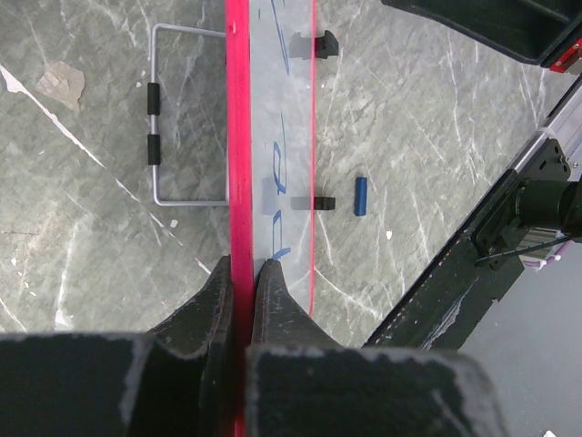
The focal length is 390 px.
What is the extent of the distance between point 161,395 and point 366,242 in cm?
41.7

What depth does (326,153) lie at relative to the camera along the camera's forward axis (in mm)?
410

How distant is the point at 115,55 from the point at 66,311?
0.214m

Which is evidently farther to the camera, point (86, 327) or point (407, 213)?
point (407, 213)

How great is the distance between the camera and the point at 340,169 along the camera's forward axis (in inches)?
16.55

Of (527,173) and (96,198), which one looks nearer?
(96,198)

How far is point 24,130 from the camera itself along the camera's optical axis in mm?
288

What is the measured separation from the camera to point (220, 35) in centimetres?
34.7

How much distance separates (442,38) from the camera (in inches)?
18.34

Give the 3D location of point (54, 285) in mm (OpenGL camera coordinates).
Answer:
(-193, -54, -307)

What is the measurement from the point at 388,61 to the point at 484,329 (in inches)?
14.71

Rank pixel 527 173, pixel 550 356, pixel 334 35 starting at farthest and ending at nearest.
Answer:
pixel 550 356 → pixel 527 173 → pixel 334 35

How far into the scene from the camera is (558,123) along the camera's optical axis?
1.887ft

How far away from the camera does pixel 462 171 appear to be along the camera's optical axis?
0.502 meters

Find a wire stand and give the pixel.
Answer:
(154,99)

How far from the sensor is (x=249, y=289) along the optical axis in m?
0.107

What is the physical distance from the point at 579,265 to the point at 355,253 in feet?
1.404

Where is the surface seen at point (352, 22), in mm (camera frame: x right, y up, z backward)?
(63, 203, -410)
